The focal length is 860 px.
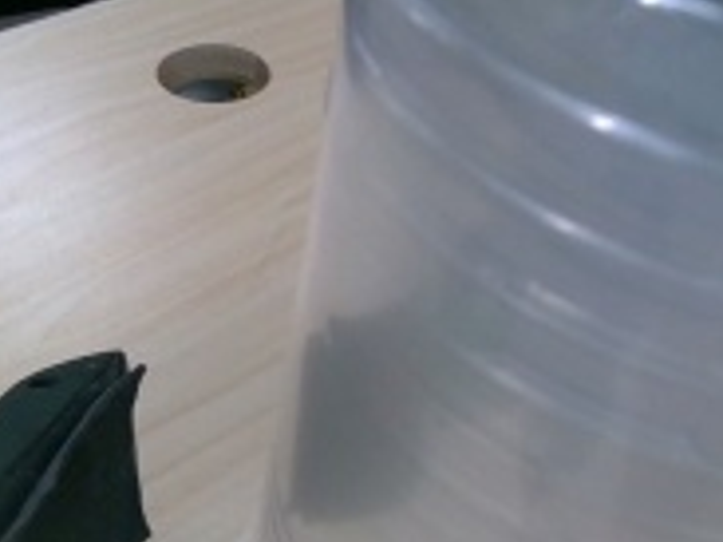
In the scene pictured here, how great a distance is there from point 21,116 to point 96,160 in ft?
0.14

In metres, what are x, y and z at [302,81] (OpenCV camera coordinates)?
(-0.026, -0.083, 0.388)

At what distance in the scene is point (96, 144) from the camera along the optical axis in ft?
1.12

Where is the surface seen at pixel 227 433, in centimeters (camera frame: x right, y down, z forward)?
(-3.9, 4.7, 24.5)

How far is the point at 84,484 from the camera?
0.273 feet

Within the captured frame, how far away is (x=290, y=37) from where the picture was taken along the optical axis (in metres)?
0.42

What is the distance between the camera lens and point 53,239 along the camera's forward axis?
0.30 meters

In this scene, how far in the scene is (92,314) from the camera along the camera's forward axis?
0.903ft

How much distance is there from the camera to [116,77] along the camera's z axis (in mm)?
379

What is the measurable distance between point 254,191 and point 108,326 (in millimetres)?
83

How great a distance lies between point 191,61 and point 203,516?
0.23m

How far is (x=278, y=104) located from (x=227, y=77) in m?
0.03

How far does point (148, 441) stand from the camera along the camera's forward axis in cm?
24.1

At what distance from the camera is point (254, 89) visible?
15.06 inches

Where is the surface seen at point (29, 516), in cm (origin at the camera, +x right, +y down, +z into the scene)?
(-2.8, 2.1, 7.2)

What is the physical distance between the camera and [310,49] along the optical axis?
41.1 centimetres
